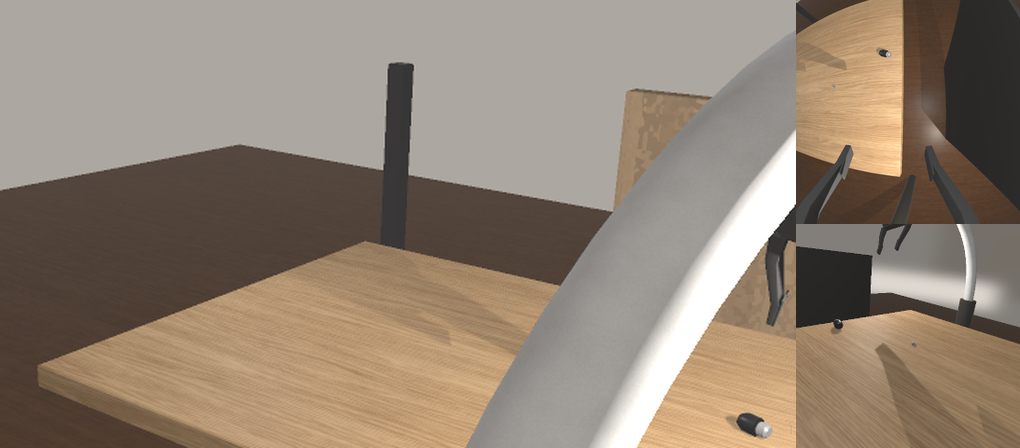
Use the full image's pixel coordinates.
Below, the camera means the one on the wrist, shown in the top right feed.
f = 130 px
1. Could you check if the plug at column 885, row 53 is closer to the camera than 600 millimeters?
Yep
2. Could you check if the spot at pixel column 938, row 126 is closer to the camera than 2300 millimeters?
Yep
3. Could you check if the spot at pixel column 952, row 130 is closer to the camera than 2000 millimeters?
Yep
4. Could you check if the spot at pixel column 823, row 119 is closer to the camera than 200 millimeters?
Nope
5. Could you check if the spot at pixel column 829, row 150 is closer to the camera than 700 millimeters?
Yep
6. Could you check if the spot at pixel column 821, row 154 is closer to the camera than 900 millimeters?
Yep
